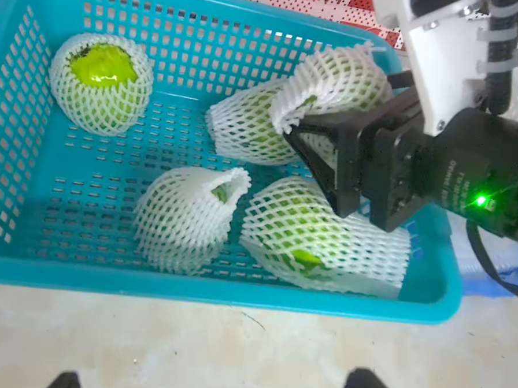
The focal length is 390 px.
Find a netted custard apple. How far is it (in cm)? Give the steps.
Location: (258, 119)
Edge pixels: (246, 89), (252, 163)
Size in the image = sqrt((252 - 246)^2 + (163 - 89)^2) = 74 px
Actual size ≈ 6.6 cm
Depth = focal length * actual size / size in the image = 390 * 6.6 / 74 = 34.8 cm
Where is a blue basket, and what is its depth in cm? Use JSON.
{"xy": [192, 290], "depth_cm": 22.3}
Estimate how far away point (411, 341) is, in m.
0.355
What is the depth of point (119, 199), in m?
0.348
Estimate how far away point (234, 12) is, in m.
0.358
